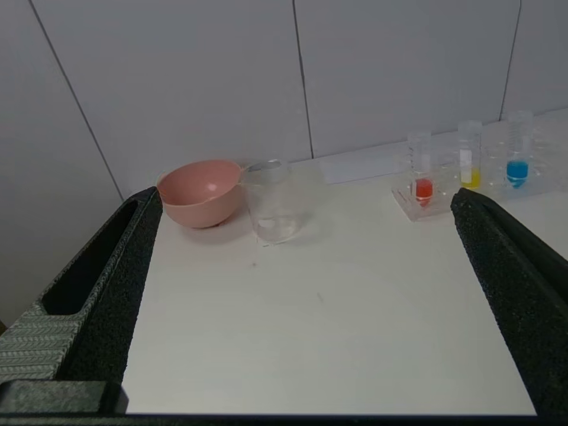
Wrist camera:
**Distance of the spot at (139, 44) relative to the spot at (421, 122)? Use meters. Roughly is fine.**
0.55 meters

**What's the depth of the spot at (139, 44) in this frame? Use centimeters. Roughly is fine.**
62 centimeters

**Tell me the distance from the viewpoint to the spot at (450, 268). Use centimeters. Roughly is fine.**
49 centimeters

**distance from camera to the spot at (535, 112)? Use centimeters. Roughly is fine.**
79 centimeters

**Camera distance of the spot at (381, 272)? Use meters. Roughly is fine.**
0.50 meters

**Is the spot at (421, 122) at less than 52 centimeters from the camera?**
no

